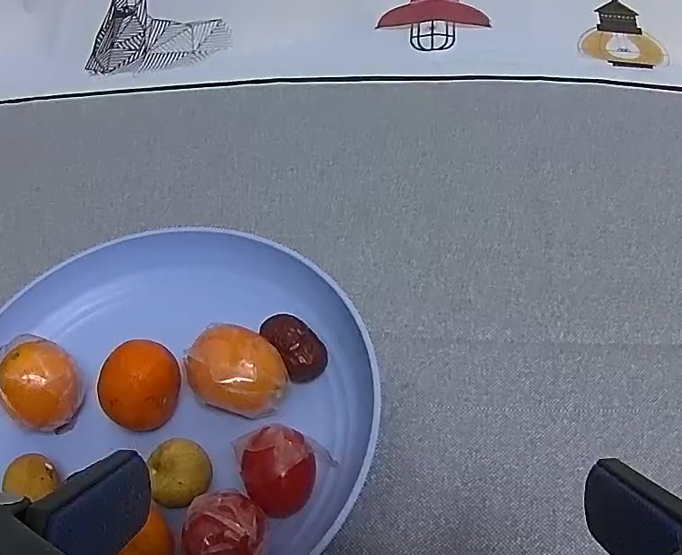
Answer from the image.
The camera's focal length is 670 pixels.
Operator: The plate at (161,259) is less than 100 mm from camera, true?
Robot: No
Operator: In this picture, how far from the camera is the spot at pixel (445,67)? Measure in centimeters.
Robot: 42.8 cm
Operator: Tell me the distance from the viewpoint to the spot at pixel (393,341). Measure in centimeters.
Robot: 29.0 cm
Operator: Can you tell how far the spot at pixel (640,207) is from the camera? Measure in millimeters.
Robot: 326 mm
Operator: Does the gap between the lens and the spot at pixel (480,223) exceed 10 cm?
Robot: Yes
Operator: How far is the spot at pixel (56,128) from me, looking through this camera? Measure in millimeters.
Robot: 442 mm
